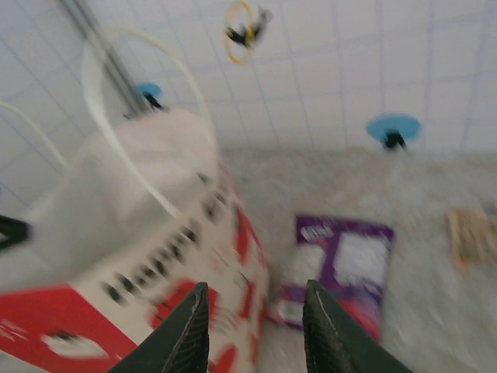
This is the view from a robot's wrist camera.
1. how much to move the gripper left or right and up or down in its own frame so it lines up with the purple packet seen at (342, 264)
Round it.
right by 11 centimeters / down by 18 centimeters
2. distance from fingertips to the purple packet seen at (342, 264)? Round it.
31 centimeters
